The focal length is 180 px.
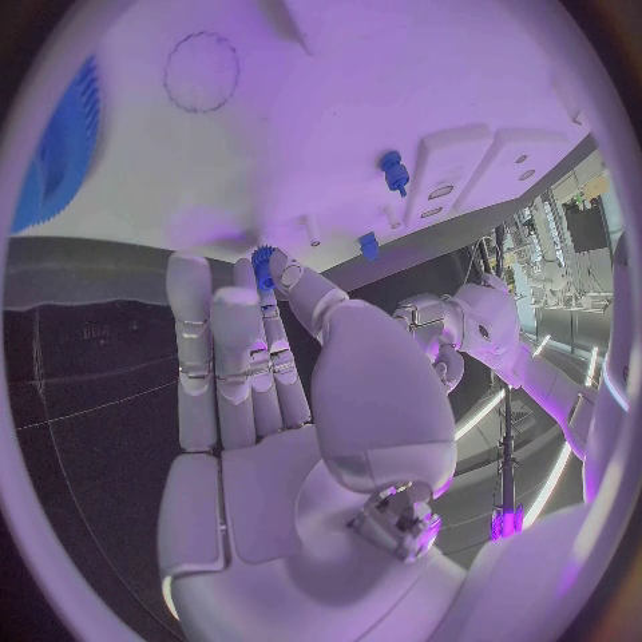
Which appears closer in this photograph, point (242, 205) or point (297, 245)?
point (242, 205)

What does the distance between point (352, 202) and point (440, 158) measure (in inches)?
2.70

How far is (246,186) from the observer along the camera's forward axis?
0.260 feet

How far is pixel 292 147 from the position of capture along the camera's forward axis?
0.067 metres

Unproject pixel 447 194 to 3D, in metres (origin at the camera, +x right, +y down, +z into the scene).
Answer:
(0.118, -0.090, 0.121)

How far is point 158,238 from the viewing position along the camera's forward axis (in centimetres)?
8.0

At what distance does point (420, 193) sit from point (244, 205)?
130 millimetres

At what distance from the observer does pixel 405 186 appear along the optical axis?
11.9 centimetres

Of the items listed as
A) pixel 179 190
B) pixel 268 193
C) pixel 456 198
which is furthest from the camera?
pixel 456 198

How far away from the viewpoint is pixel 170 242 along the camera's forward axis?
0.089 meters

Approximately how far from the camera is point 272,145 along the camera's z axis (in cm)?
6.2

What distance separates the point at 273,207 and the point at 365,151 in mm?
61

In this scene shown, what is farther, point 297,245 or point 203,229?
point 297,245

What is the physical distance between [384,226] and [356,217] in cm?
5.4

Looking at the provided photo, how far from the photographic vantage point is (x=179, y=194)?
6.3 cm

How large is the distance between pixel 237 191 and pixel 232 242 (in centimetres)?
4.9

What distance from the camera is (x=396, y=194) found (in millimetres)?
126

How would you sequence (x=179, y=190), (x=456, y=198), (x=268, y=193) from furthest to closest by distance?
(x=456, y=198) → (x=268, y=193) → (x=179, y=190)

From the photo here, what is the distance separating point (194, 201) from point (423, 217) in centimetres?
19.9

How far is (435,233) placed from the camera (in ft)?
0.834

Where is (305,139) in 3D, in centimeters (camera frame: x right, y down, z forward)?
(-0.4, -6.4, 6.5)

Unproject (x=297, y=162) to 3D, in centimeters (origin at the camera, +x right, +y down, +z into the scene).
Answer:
(-0.9, -6.3, 7.6)
